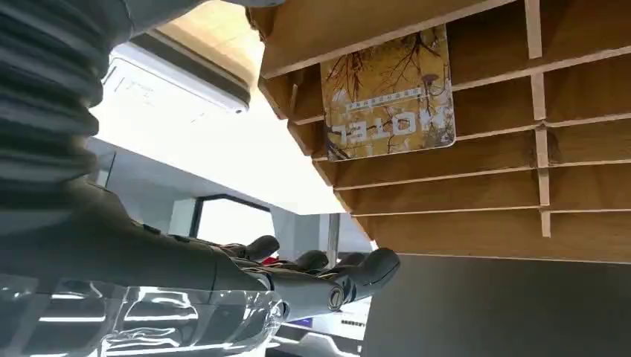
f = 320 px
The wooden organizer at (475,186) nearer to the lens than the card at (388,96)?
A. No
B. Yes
A
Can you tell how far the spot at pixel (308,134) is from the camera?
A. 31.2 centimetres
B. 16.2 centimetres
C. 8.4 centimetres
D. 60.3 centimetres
B
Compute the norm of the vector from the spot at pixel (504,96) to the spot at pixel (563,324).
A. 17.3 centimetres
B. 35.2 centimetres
A
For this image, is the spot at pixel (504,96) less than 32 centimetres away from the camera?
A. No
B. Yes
B
